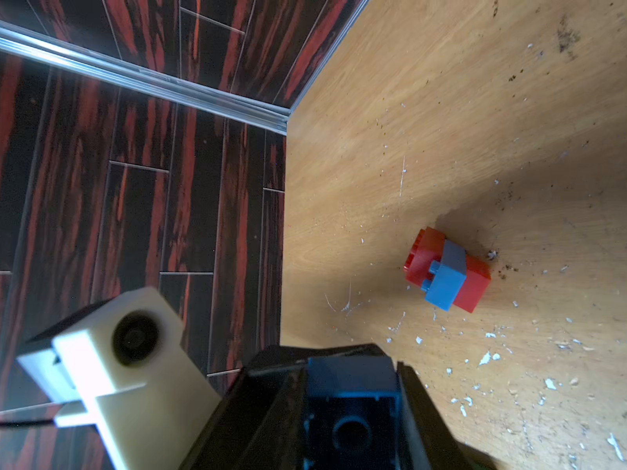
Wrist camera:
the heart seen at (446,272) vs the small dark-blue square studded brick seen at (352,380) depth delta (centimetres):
10
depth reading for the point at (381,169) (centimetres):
34
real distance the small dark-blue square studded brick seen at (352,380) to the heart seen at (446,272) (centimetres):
13
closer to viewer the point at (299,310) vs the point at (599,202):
point at (599,202)
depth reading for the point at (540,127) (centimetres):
18
